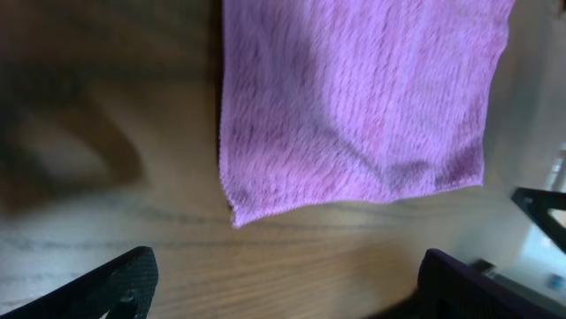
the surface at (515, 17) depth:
31.0 cm
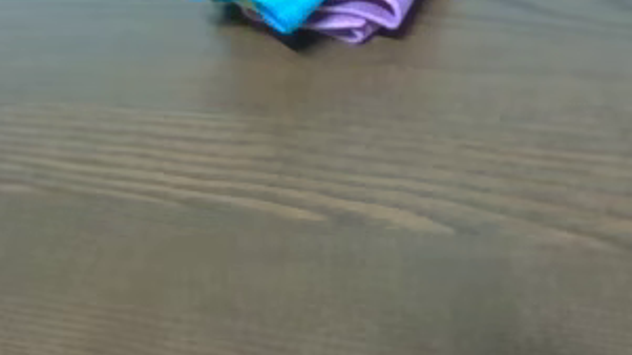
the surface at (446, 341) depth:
27.4 cm
